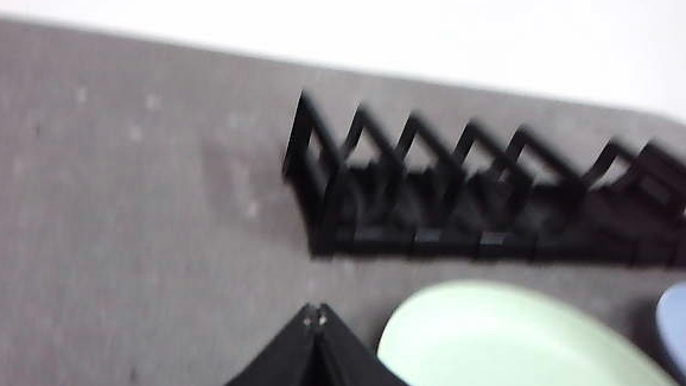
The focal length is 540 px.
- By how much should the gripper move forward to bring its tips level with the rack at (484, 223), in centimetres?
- 29.6 cm.
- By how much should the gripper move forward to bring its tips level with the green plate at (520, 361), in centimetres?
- 18.2 cm.
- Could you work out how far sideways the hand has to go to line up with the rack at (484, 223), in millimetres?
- Right 139 mm.
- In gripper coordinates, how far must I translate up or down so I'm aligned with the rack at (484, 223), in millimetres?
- Down 91 mm.
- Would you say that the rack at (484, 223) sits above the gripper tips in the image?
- Yes.
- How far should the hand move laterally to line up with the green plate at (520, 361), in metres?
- Right 0.134 m.
